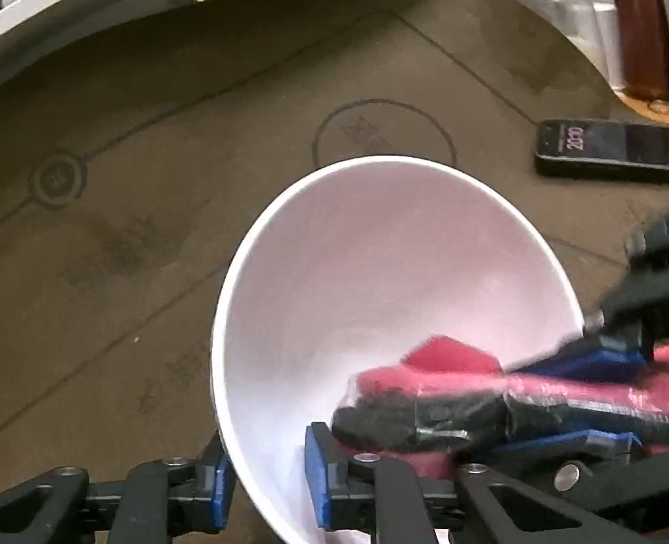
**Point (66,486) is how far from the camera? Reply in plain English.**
Point (66,486) appears at a camera distance of 78mm.

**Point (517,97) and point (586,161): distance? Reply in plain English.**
A straight line from point (517,97) to point (586,161) would be 100mm long.

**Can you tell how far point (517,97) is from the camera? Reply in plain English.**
The camera is separated from point (517,97) by 363mm.

